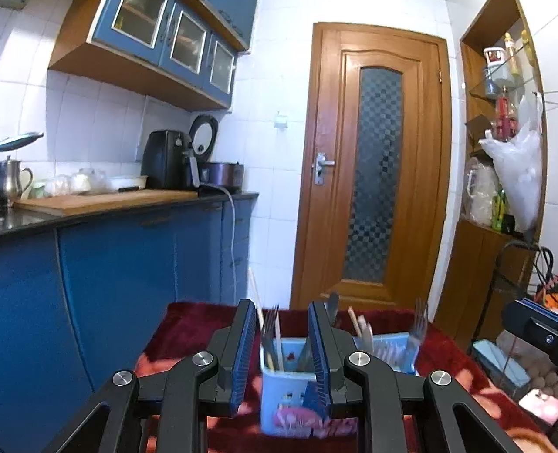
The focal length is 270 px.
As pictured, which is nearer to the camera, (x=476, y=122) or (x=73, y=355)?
(x=73, y=355)

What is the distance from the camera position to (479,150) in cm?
102.6

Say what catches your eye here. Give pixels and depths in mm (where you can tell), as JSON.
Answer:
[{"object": "dark red blanket", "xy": [185, 331], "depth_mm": 446}, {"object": "wooden door", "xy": [377, 165], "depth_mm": 1423}, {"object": "pale chopstick", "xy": [255, 296]}, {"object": "kettle", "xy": [6, 183]}, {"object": "light blue utensil holder", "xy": [285, 391], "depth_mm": 232}]

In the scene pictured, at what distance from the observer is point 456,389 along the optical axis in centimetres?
5.5

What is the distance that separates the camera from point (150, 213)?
0.761 metres

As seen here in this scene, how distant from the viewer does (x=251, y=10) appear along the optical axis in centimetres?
137.2

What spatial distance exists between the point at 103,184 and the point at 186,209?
35.9cm

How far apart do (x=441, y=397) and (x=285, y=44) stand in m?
1.848

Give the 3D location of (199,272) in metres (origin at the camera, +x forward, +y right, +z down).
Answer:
(1.102, -0.341, 0.195)

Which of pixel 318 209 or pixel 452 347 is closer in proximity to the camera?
pixel 452 347

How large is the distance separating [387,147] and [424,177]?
10.83 inches

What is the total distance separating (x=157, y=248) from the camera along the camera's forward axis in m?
0.819

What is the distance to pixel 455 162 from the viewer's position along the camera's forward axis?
4.249ft

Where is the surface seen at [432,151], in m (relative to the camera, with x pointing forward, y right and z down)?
(1.325, 0.876, -0.439)

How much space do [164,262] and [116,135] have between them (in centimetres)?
73.2

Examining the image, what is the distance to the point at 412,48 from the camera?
4.067 feet

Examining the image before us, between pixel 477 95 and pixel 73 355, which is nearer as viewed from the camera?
pixel 73 355

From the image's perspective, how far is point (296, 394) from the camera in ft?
0.753
